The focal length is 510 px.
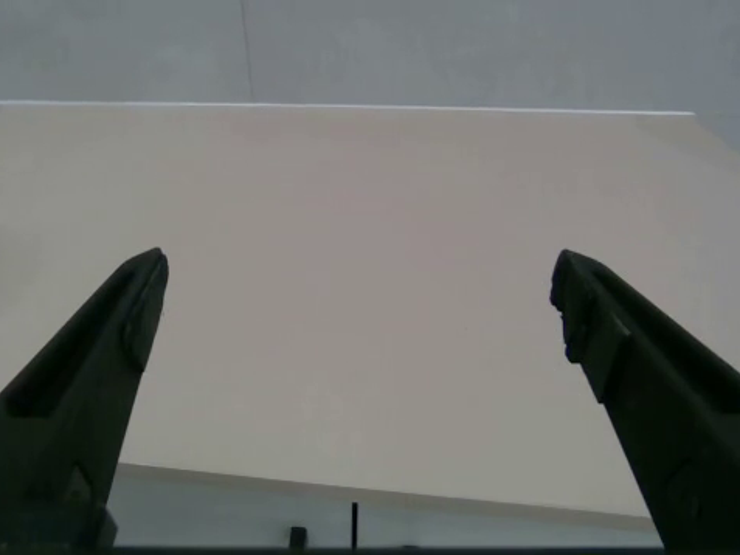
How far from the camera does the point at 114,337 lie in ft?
0.282

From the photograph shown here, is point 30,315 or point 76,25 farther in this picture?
point 76,25

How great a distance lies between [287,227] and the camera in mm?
463

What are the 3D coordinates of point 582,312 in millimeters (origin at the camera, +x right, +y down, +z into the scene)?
(44, 7, 109)

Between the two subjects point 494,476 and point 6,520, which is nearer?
point 6,520

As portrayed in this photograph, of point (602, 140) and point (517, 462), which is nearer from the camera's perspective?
point (517, 462)

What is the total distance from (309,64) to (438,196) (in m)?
0.322

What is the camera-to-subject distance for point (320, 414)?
307 millimetres

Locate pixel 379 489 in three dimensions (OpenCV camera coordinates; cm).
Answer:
(0.4, 11.6, 27.9)

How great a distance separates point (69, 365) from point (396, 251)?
37.2 cm

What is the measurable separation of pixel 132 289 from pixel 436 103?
702 mm

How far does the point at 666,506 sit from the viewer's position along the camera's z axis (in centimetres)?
8.4

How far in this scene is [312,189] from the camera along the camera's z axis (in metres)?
0.521

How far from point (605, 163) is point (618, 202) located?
0.094 metres

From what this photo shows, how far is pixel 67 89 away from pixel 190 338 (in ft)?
2.005

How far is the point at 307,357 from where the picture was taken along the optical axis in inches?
13.33

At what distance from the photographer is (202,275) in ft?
1.300

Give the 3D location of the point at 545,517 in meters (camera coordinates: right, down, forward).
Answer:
(0.094, 0.130, 0.283)

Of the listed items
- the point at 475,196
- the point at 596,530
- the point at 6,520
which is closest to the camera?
the point at 6,520

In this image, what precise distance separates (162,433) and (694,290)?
410 millimetres

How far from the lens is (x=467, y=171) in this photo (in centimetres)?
57.6

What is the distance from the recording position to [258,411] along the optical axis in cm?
30.5

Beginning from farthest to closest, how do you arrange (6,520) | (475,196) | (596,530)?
1. (475,196)
2. (596,530)
3. (6,520)
